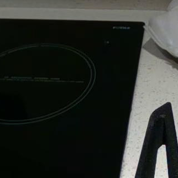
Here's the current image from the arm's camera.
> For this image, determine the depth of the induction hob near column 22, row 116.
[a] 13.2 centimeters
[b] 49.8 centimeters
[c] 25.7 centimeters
[b]
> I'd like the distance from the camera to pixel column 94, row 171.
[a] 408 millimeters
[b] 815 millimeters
[a]
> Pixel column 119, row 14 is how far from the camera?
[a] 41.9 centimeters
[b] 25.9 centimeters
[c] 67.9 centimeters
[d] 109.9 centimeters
[c]
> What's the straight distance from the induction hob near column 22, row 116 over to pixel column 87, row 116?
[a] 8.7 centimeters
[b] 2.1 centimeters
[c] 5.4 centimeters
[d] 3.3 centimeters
[a]
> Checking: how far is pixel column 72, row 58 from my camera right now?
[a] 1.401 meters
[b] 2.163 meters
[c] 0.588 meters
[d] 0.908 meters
[c]
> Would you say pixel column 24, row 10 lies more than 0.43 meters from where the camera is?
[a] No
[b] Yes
[b]
